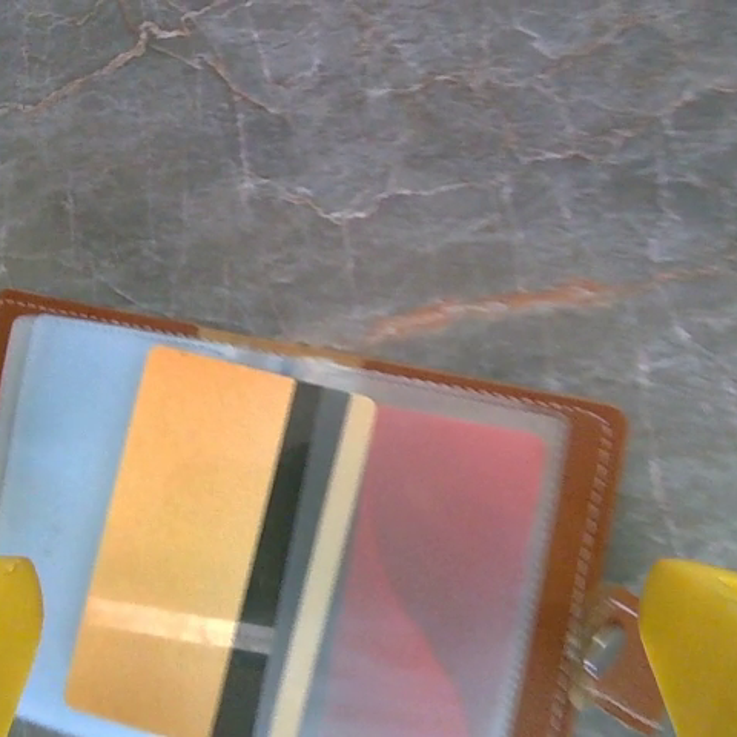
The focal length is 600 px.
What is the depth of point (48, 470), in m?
0.148
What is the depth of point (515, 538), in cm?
13.1
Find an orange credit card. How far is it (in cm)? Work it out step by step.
Location: (218, 561)
Edge pixels: (106, 526), (335, 582)
Size in pixels = sqrt((335 - 106)^2 + (582 - 526)^2) = 236 px
Real size: about 5.5 cm
Depth = focal length * real size / size in pixels = 600 * 5.5 / 236 = 14.0 cm
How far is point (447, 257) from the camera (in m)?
0.140
